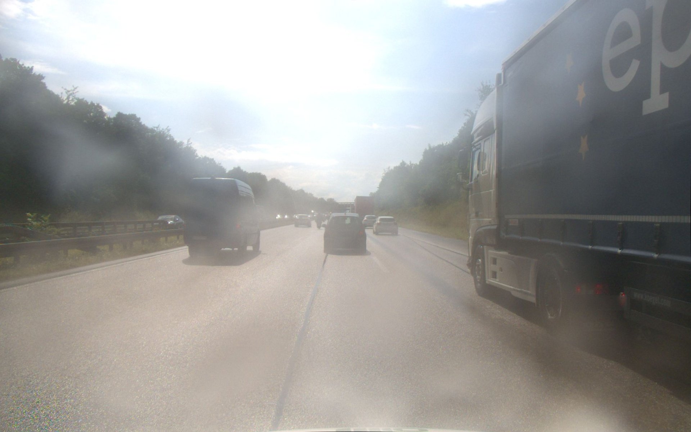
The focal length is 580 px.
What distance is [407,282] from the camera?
13.3 m

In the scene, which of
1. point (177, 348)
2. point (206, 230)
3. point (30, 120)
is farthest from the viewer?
point (30, 120)

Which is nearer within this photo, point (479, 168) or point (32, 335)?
point (32, 335)

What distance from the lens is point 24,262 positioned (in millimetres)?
14979

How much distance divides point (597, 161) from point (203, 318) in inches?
223

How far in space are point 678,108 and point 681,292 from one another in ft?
6.16

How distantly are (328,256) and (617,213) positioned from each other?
15.5 m

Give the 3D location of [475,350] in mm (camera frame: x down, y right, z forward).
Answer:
(1498, 1427, 6644)

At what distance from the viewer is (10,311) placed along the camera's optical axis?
8761 mm

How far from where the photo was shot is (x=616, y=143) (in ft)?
20.0

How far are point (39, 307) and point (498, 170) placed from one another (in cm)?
793

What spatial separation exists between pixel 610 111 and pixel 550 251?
3.30 meters

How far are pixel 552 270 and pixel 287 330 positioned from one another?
11.8 ft

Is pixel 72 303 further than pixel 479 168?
No

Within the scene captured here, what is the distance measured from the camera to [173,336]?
7.23m

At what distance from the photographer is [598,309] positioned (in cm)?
652

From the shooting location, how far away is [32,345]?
6.69 meters

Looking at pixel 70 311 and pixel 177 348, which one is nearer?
pixel 177 348

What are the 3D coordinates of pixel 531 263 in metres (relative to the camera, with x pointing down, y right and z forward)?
(0.71, 2.63, 8.47)

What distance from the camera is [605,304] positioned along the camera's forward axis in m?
6.61

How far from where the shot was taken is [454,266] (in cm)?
1720

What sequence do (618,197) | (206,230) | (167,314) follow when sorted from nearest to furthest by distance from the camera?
(618,197) < (167,314) < (206,230)

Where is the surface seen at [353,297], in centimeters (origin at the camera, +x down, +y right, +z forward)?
(148, 5, 1053)
